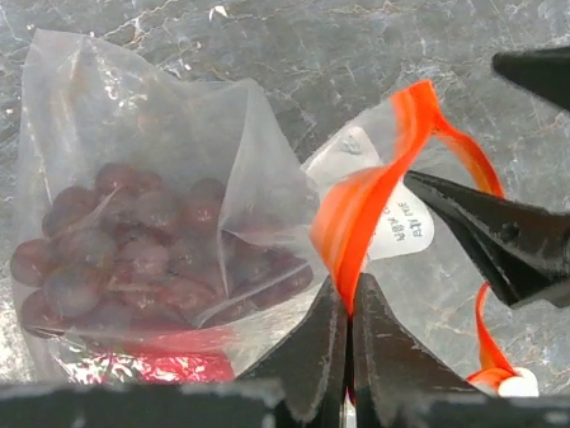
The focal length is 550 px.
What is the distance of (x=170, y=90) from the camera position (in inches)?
13.10

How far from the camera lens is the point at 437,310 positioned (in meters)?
0.374

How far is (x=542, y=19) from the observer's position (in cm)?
41.5

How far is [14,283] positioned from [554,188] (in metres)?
0.371

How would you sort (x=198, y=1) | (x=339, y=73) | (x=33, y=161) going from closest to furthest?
(x=33, y=161), (x=198, y=1), (x=339, y=73)

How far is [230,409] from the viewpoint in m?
0.035

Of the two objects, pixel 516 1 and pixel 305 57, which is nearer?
pixel 305 57

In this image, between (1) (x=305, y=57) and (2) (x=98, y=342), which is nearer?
(2) (x=98, y=342)

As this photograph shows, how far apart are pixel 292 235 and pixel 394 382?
24.5cm

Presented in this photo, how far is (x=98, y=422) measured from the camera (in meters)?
0.036

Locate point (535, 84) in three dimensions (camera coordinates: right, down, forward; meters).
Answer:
(0.123, -0.064, 0.256)

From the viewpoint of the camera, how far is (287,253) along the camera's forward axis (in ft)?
1.062

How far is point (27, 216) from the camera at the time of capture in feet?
1.018

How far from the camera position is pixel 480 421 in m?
0.032

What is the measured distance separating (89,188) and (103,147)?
0.94 inches

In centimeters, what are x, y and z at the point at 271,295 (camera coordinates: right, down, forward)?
(-0.7, 4.8, 32.9)

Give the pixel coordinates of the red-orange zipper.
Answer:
(371, 198)

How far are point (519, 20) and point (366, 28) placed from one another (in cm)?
13.5
